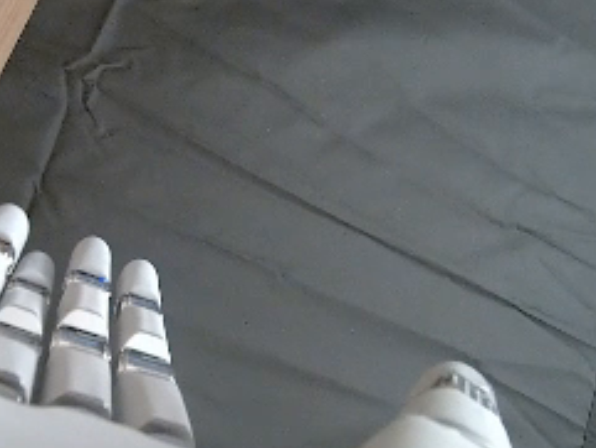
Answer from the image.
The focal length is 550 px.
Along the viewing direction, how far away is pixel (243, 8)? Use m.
0.690m.
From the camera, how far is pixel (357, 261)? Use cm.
69.5cm.
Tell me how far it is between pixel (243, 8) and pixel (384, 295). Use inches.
14.2in.
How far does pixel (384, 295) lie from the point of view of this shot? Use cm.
70.3cm.
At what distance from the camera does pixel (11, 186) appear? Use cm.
51.3cm.
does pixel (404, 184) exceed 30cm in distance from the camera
Yes.
